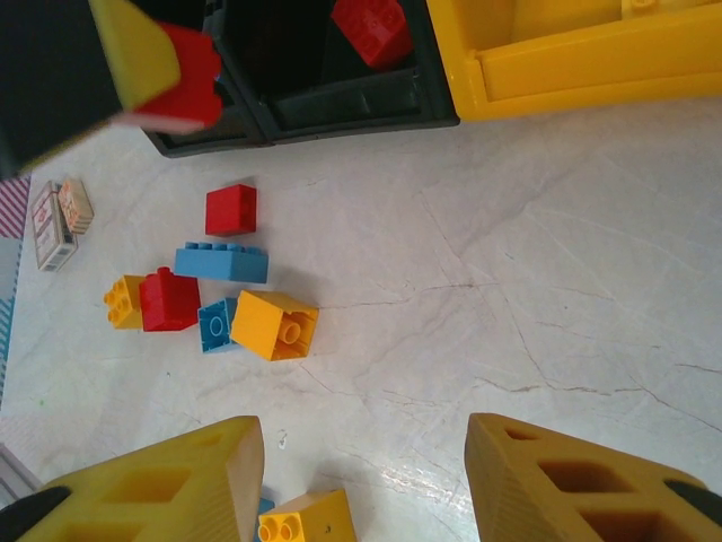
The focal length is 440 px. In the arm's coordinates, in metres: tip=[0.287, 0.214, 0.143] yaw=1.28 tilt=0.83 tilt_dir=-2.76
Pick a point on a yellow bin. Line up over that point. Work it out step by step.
Yellow bin: pixel (522, 57)
Spot straight below the gripper: (528, 384)
Error right in the image ≈ 0.019 m
Error up in the image ≈ 0.127 m
Image right, in the arm's axes = (cos(yaw), sin(yaw)) = (cos(1.28), sin(1.28)) = (0.287, 0.958)
Image up, in the arm's axes = (-sin(yaw), cos(yaw)) = (-0.958, 0.287)
Move = error right · image right + error up · image up = 0.019 · (0.287, 0.958) + 0.127 · (-0.958, 0.287) = (-0.116, 0.055) m
New position = tip + move = (0.287, 0.214) + (-0.116, 0.055) = (0.171, 0.269) m
Distance to move = √((-0.116)² + 0.055²) = 0.128 m
Lined up before moving (within 0.02 m)? 0.128 ≥ 0.02, so no
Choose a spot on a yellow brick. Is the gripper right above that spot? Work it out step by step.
Yellow brick: pixel (274, 324)
Spot straight below the gripper: (528, 384)
Error right in the image ≈ -0.130 m
Error up in the image ≈ 0.031 m
Image right, in the arm's axes = (cos(yaw), sin(yaw)) = (cos(1.28), sin(1.28)) = (0.287, 0.958)
Image up, in the arm's axes = (-sin(yaw), cos(yaw)) = (-0.958, 0.287)
Move = error right · image right + error up · image up = -0.130 · (0.287, 0.958) + 0.031 · (-0.958, 0.287) = (-0.067, -0.116) m
New position = tip + move = (0.287, 0.214) + (-0.067, -0.116) = (0.220, 0.098) m
Distance to move = √((-0.067)² + (-0.116)²) = 0.134 m
Lined up (within 0.02 m)? 0.134 ≥ 0.02, so no
